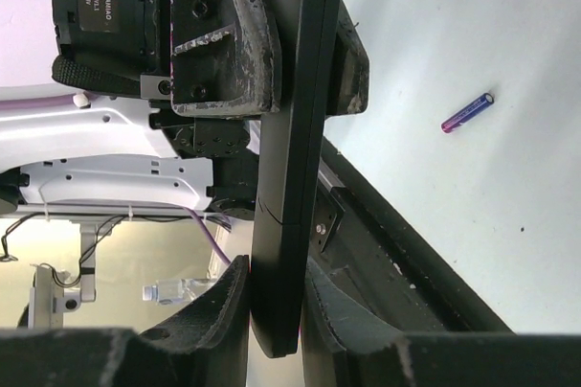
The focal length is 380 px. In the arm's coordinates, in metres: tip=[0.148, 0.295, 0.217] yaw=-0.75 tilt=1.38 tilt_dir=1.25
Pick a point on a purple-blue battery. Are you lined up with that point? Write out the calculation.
Purple-blue battery: pixel (483, 102)
Where the gripper would land, going straight down: (573, 271)
Gap right in the picture ≈ -0.032 m
Gap up in the picture ≈ 0.129 m
Picture right, in the arm's axes = (cos(yaw), sin(yaw)) = (cos(-0.75), sin(-0.75)) = (0.732, -0.682)
Picture up, in the arm's axes = (-sin(yaw), cos(yaw)) = (0.682, 0.732)
Move = gap right * picture right + gap up * picture up = -0.032 * (0.732, -0.682) + 0.129 * (0.682, 0.732) = (0.065, 0.116) m
Target = tip + move = (0.148, 0.295) + (0.065, 0.116) = (0.213, 0.411) m
Length of the move = sqrt(0.065^2 + 0.116^2) = 0.133 m
Lined up (within 0.02 m)? 0.133 >= 0.02, so no
